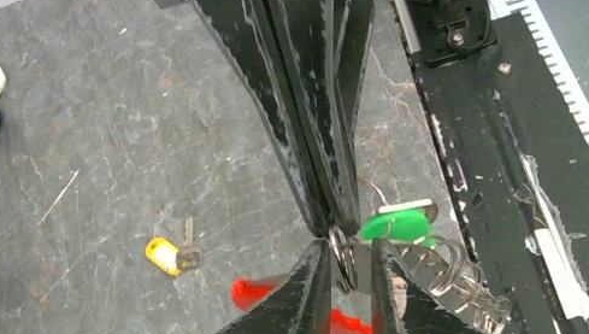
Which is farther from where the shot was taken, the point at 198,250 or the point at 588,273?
the point at 198,250

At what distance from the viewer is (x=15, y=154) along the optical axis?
2.092 ft

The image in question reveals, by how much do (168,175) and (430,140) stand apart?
0.860 feet

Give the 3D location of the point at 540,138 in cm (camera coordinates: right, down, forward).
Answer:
(20.3, -2.4, 41.0)

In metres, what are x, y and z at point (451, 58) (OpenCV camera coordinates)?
(0.147, -0.102, 0.479)

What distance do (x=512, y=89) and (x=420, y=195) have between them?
0.127m

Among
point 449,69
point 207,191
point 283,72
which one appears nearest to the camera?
point 283,72

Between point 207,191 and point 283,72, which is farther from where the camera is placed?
point 207,191

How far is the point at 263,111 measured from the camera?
0.410ft

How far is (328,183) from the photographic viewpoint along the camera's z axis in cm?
12.9

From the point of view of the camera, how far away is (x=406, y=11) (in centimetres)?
52.9

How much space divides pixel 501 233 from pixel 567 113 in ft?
0.392

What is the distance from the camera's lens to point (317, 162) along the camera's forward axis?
0.128m

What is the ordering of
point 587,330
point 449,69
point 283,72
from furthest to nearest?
point 449,69 > point 587,330 > point 283,72

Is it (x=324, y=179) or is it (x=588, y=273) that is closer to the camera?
(x=324, y=179)

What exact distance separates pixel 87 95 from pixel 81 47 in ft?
0.298

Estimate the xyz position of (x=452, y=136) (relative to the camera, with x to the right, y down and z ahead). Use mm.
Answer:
(138, -26, 444)

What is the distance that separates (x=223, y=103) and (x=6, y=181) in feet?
0.872

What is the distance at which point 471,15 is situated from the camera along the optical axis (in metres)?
0.488

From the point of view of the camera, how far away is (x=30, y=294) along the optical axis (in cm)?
52.5

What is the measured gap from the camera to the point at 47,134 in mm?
636

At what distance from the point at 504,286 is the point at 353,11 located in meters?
0.281

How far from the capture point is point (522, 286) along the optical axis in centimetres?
36.2
